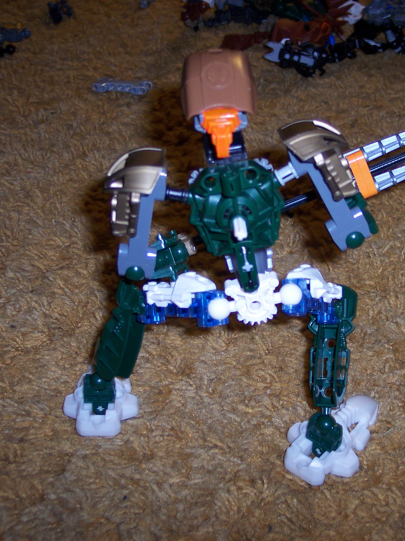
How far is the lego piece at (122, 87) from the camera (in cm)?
74.8
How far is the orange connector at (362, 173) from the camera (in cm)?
38.7
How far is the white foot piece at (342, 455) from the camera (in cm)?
39.8
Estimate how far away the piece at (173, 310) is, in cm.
37.3
